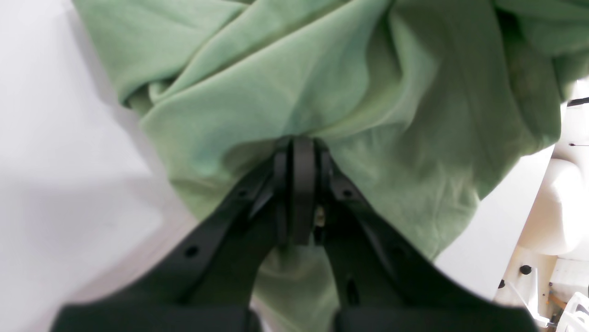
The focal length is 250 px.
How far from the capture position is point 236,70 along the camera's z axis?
0.102 metres

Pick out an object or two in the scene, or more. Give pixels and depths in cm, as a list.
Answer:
- t-shirt (321,92): 12.3 cm

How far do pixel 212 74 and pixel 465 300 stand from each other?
11.0 centimetres

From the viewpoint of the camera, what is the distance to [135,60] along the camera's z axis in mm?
96

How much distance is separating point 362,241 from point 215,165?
0.069 metres

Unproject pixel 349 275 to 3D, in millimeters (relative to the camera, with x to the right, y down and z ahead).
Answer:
(15, 33, 78)

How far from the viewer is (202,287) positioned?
0.178 ft

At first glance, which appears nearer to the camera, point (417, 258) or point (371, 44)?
point (417, 258)

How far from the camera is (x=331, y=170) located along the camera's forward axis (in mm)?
97

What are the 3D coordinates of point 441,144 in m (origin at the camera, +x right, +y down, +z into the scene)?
(0.087, -0.015, 0.153)

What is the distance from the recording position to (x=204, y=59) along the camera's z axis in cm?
10.1

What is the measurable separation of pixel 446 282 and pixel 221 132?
0.302ft

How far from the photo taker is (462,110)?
15.8 centimetres

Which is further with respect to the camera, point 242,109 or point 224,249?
point 242,109

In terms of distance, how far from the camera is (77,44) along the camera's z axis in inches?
3.85

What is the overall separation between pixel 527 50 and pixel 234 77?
188 mm

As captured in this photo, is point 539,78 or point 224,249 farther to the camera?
point 539,78

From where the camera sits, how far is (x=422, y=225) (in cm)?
14.6
